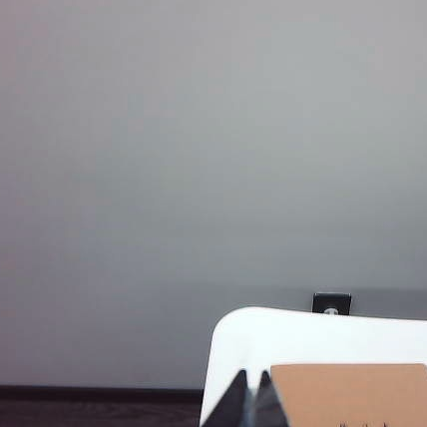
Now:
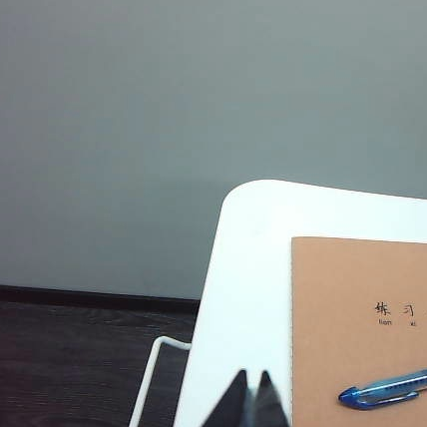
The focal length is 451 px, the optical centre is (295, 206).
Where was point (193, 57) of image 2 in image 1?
[183, 183]
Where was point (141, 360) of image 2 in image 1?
out of view
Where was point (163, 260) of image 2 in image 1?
[154, 354]
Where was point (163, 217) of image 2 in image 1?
[155, 316]
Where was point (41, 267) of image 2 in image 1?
[38, 366]
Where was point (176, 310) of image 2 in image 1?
[166, 401]
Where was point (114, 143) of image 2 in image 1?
[112, 254]
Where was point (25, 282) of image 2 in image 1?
[22, 381]
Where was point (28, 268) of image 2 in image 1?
[25, 368]
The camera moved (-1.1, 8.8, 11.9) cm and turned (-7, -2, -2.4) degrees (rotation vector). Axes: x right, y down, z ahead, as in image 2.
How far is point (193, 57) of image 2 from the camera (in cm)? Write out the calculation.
In image 1: (183, 183)
Lens distortion: small
With the camera's turn undone = (183, 183) rotated by (7, 2, 2.4) degrees = (200, 123)
Shift in y = 123 - 57 = 66 px
Pixels from centre = 123 - 206 = -83 px
Depth = (focal length * move down - pixels from centre * move ahead) / shift = (451 * 8.8 - (-83) * 11.9) / 66 = (3968.8 - (-987.7)) / 66 = 4956.5 / 66 = 75.1 cm
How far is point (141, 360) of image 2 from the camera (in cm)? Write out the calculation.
In image 1: out of view, so can't triangulate
Depth by eye ~ 107.6 cm
